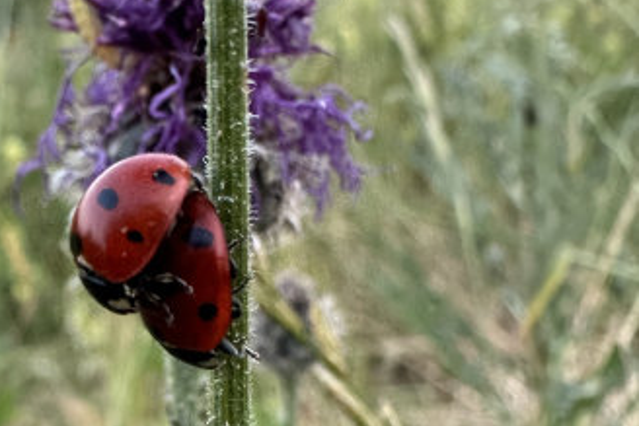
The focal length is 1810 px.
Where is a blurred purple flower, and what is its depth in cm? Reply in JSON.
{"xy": [174, 76], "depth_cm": 22.0}
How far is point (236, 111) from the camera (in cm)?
15.5
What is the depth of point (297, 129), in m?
0.226
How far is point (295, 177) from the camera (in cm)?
22.7
